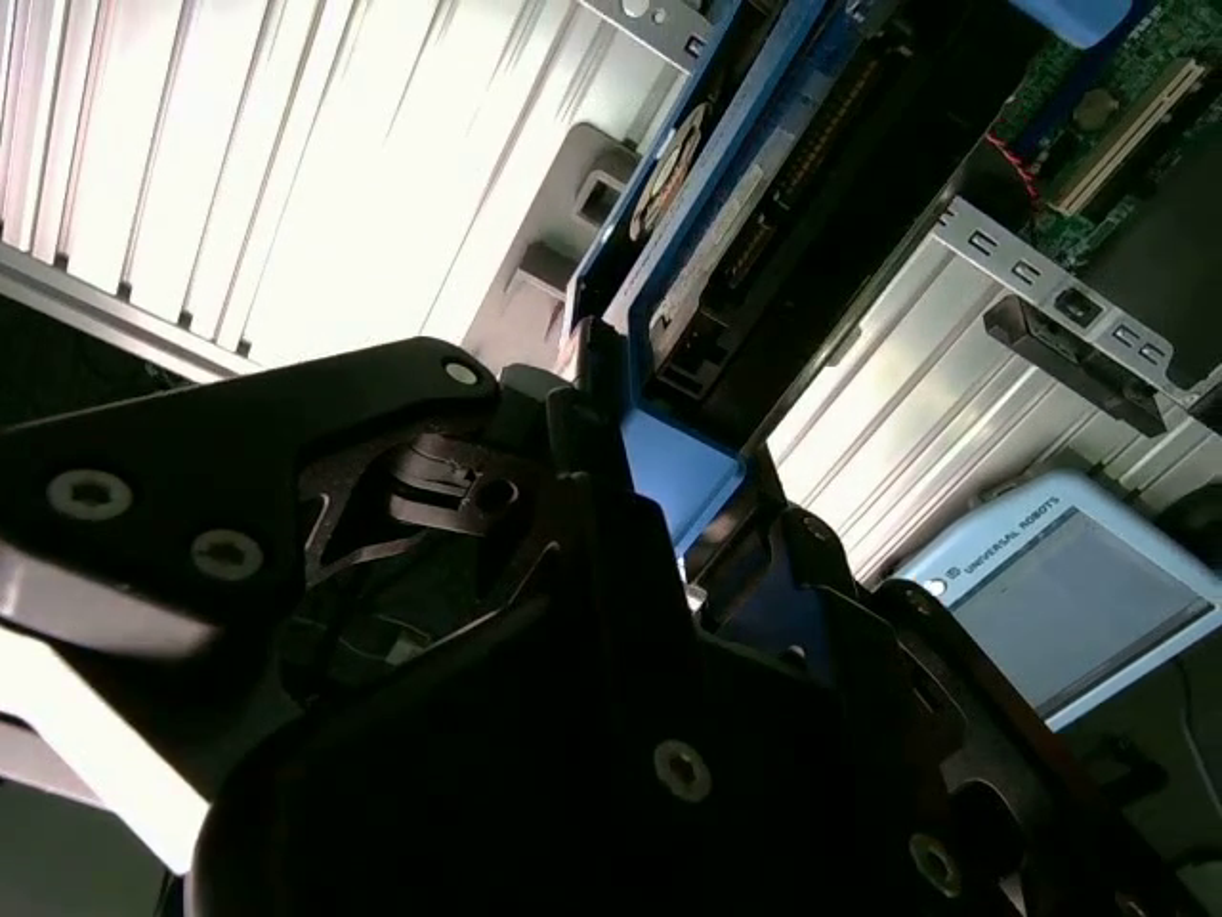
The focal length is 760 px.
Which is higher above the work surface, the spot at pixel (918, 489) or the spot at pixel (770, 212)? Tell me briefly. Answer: The spot at pixel (770, 212) is higher.
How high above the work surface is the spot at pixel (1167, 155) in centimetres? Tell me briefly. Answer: It's 2.0 cm up.
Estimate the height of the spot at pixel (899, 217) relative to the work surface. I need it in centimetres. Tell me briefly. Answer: It's 33.8 cm up.
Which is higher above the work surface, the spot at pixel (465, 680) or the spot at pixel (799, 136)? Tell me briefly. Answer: The spot at pixel (465, 680) is higher.
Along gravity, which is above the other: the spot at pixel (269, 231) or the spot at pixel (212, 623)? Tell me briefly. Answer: The spot at pixel (212, 623) is higher.
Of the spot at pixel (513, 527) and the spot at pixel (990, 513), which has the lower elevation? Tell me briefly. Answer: The spot at pixel (990, 513) is lower.
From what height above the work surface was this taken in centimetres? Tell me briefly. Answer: The camera is at 45.8 cm.
